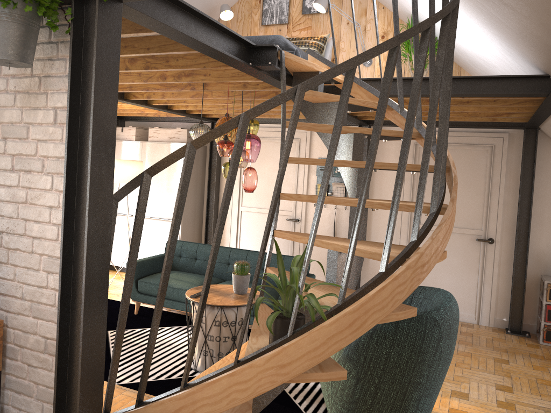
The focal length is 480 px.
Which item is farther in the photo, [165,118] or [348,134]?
[165,118]

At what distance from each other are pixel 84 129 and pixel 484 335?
197 inches

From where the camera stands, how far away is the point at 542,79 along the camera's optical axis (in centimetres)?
343

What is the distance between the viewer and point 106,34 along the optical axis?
187 cm

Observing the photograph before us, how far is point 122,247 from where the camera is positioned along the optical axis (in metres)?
7.18

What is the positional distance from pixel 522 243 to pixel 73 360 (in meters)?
5.08

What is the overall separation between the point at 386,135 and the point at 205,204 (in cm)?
451

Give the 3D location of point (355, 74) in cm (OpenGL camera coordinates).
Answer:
(106, 147, -628)

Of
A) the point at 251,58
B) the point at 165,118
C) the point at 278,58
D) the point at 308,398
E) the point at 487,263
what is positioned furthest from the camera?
the point at 165,118

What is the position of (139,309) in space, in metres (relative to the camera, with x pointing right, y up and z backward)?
(-1.57, -1.42, -5.50)

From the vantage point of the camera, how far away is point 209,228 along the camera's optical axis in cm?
714

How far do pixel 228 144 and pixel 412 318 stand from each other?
2.03 m

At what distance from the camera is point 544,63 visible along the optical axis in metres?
3.23

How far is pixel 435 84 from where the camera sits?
2.35 metres

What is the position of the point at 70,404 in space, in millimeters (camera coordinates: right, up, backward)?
(-847, -900, -1968)

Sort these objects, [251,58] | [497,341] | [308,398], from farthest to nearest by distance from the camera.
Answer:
[497,341] > [308,398] > [251,58]

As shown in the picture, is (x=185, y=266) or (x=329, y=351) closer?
(x=329, y=351)

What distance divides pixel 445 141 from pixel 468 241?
140 inches

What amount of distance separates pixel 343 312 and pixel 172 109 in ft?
15.2

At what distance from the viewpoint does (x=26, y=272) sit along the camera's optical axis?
83.5 inches

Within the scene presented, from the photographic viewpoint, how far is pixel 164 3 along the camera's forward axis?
228 cm

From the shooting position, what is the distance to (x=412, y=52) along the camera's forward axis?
5.37m
